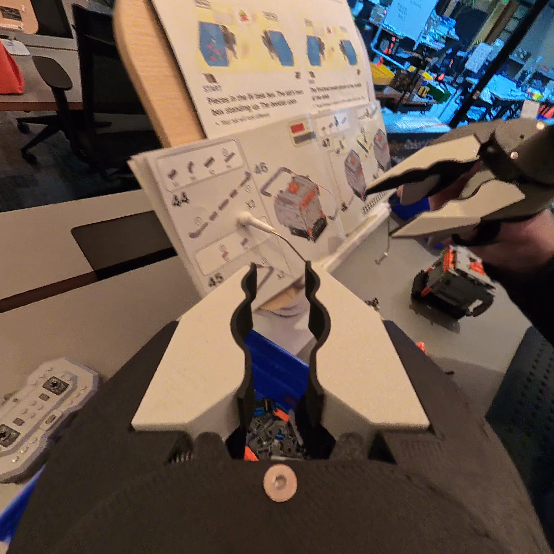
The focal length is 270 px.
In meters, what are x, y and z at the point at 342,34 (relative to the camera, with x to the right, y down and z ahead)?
(0.073, -0.269, 0.323)

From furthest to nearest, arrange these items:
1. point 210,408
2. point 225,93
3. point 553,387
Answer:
point 553,387
point 225,93
point 210,408

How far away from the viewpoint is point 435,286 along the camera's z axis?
506 mm

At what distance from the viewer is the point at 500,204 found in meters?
0.212

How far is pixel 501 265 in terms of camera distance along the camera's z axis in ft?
0.990

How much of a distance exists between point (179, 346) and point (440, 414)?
7.3 centimetres

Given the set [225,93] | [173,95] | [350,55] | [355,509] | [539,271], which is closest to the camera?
[355,509]

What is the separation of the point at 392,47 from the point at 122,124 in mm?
5391

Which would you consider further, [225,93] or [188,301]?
[188,301]

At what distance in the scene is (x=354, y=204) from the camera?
0.323m

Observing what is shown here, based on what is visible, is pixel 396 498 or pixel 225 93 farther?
pixel 225 93

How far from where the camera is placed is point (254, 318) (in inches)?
16.13

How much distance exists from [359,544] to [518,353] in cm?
66.4

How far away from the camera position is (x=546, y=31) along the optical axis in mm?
4594

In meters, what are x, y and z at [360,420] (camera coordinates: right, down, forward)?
(0.019, 0.034, 0.061)

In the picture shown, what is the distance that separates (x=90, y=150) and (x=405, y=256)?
55.28 inches

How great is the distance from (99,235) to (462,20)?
694.9 centimetres

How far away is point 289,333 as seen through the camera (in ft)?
1.349

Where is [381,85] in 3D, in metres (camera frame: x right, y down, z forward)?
(0.987, -1.790, 2.690)

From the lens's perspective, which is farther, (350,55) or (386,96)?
(386,96)

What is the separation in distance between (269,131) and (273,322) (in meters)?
0.267

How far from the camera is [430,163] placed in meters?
0.235

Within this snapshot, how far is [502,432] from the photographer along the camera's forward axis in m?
0.378
